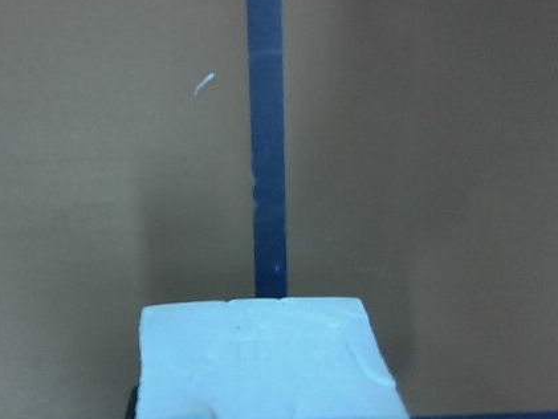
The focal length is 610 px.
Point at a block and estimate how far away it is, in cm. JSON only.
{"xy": [271, 411], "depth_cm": 13.6}
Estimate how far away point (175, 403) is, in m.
0.139
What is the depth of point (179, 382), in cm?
14.7
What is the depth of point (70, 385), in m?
0.198
